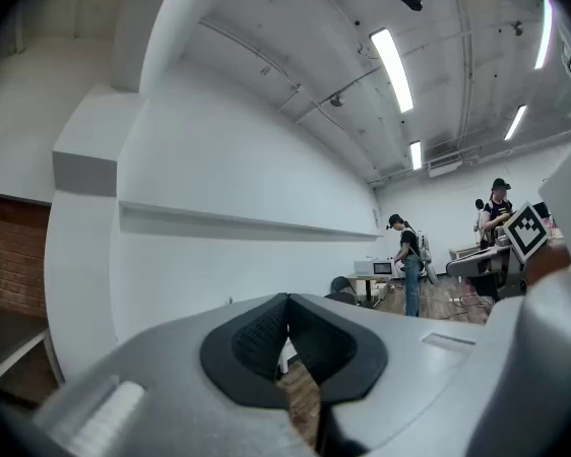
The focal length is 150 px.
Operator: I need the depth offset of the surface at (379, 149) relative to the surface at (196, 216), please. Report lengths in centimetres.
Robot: 202.1 centimeters
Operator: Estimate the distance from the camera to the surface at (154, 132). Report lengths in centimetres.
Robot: 75.6 centimeters
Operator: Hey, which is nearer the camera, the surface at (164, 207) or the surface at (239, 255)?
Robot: The surface at (164, 207)
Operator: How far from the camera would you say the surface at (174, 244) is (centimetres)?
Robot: 92.4 centimeters
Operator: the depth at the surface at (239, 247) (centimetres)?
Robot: 127.1 centimeters
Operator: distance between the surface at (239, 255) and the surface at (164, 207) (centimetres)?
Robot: 67.8 centimeters
